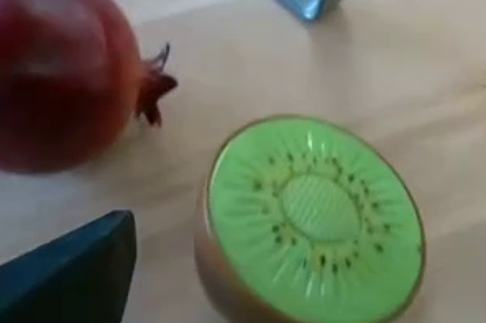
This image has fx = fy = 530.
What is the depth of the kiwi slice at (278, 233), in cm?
11.1
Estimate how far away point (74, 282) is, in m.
0.081
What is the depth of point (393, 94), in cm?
15.8
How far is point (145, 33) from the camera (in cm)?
15.7
